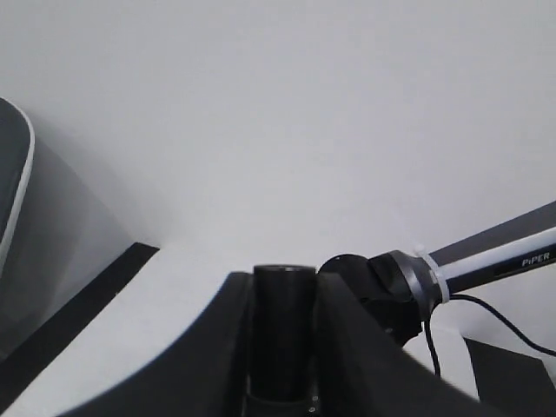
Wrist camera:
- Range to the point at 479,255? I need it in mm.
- 418mm
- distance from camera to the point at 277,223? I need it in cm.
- 74cm
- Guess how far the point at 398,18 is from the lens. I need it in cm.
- 57cm
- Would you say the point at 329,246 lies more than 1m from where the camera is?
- no
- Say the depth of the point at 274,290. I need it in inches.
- 4in
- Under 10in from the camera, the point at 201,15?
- no
